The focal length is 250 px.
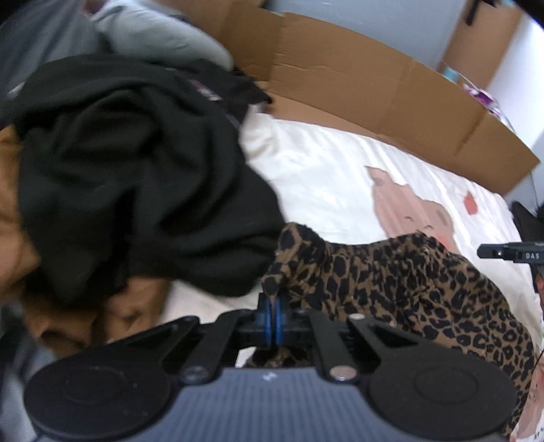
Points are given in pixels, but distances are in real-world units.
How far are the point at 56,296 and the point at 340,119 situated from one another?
2.043 feet

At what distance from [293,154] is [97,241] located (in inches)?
11.95

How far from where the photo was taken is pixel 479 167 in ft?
1.543

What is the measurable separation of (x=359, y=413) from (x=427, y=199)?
0.466m

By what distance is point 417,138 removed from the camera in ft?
1.678

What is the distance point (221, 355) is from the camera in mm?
67

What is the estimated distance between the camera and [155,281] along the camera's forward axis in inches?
8.07

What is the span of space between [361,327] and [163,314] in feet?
0.622

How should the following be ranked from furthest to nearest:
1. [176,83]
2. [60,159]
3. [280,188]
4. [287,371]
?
[280,188] → [176,83] → [60,159] → [287,371]

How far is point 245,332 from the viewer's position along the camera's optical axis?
95 millimetres

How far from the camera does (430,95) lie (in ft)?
1.359

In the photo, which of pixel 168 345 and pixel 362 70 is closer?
pixel 168 345

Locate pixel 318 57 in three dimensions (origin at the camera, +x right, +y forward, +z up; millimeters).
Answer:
(109, 451, 406)

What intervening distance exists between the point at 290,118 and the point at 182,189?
1.301ft

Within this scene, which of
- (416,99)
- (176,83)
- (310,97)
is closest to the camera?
(176,83)

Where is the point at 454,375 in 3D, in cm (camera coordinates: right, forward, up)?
(4.9, 4.7, -3.6)

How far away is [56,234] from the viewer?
141 millimetres

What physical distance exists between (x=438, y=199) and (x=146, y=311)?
50.8cm

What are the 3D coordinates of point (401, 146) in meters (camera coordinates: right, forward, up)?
(0.331, 0.543, 0.236)

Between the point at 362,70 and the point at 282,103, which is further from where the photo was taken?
the point at 282,103

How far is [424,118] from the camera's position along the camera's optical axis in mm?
465

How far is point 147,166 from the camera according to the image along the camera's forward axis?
0.184 metres
